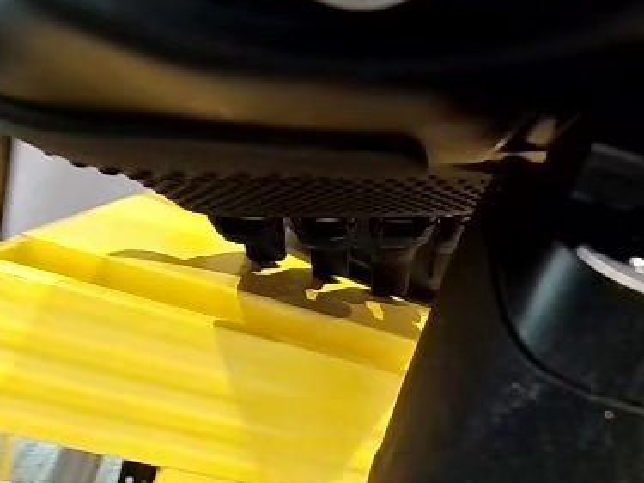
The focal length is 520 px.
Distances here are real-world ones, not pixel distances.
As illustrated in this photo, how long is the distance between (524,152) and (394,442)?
0.142ft

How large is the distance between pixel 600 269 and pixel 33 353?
11.9 cm

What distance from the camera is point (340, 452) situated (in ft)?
0.368

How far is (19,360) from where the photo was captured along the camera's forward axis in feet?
0.403

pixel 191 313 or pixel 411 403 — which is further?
pixel 191 313

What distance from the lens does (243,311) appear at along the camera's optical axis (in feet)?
0.400

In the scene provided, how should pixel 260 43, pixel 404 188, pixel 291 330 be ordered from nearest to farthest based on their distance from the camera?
pixel 260 43 < pixel 404 188 < pixel 291 330

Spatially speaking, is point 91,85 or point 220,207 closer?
point 91,85

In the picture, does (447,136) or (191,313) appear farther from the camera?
(191,313)

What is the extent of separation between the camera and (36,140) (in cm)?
6.7

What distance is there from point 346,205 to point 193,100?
0.029 meters

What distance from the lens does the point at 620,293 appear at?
0.051 meters

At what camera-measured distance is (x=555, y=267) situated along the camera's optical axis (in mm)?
54

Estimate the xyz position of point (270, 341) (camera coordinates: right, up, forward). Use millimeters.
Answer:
(-11, -22, 115)

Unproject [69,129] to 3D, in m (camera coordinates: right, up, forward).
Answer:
(-0.029, 0.012, 0.065)

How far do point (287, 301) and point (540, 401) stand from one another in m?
0.074

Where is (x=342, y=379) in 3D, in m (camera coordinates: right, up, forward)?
(0.004, -0.030, 0.110)

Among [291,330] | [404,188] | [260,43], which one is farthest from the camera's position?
[291,330]

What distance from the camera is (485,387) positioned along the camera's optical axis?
0.198ft

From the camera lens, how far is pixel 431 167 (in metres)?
0.066

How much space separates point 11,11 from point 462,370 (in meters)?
0.060

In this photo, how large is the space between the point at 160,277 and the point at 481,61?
0.325 ft

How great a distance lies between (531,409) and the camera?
0.057m
